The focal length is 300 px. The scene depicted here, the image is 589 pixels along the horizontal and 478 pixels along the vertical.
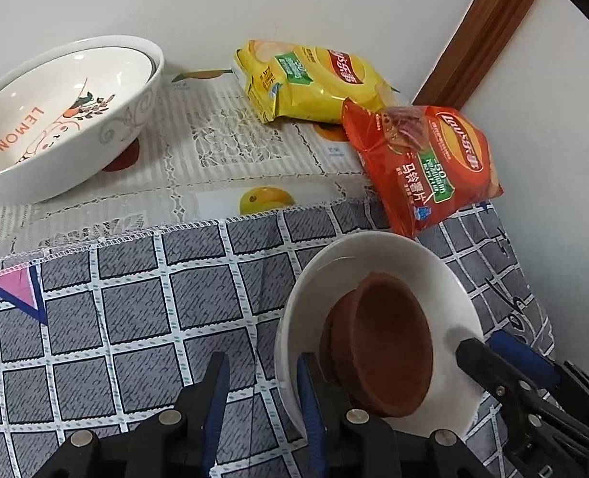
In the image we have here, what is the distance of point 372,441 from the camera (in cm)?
6.2

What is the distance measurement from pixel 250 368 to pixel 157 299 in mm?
66

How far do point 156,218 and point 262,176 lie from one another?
0.089 m

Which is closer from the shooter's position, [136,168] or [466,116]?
[136,168]

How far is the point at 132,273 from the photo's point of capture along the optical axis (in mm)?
154

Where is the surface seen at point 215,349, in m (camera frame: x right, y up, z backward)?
(-0.043, -0.060, -0.149)

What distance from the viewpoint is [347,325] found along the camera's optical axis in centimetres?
12.1

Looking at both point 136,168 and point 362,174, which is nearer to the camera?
point 136,168

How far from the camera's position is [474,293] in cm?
22.8

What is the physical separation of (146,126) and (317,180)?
0.516 feet

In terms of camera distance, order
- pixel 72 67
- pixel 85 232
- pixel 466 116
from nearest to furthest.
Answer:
pixel 85 232 < pixel 72 67 < pixel 466 116

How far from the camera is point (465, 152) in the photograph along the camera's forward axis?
24.0cm

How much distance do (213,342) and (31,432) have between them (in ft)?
0.427

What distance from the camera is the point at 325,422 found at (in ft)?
0.230

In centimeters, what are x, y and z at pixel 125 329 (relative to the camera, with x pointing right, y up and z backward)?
(-9.3, -4.8, -13.8)

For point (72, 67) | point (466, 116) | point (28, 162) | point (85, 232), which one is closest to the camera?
point (28, 162)

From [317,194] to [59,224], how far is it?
0.186m

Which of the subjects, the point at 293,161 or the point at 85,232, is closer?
the point at 85,232

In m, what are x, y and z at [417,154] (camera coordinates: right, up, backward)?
(0.095, 0.068, -0.209)

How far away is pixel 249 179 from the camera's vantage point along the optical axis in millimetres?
216

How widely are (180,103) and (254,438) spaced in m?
0.286

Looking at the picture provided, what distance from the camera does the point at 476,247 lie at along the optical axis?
0.881ft

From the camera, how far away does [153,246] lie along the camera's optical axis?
164 mm
